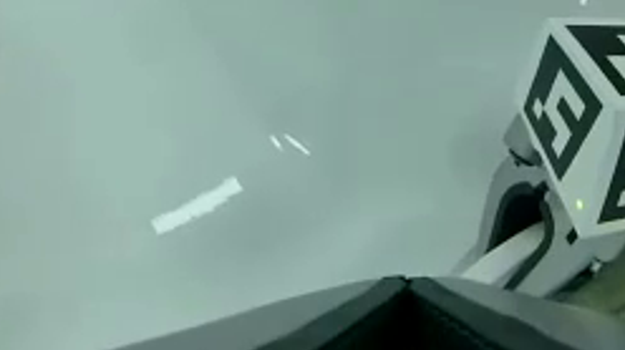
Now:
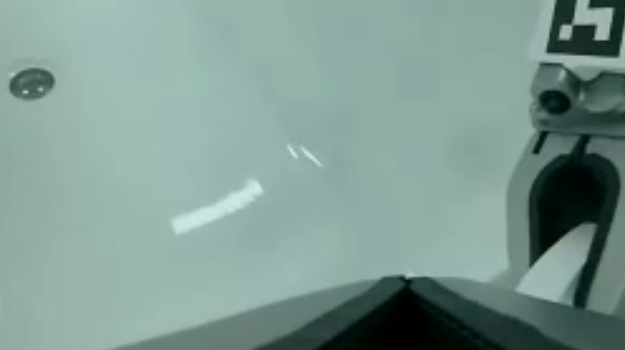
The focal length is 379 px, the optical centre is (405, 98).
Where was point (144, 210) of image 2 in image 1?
[97, 216]
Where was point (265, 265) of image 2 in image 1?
[249, 280]
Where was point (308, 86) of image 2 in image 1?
[294, 62]
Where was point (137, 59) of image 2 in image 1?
[92, 37]
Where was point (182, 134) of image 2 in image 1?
[144, 123]
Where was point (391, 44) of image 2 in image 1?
[395, 6]
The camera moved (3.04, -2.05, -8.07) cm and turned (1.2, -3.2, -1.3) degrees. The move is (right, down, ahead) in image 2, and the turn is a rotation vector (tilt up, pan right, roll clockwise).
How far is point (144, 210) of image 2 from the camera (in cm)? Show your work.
Same point in image 1: (97, 216)
Lens distortion: too large to triangulate
Depth by eye ≈ 38.5 cm
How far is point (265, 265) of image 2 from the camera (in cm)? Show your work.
Same point in image 1: (249, 280)
Lens distortion: too large to triangulate
Depth by eye ≈ 40.4 cm
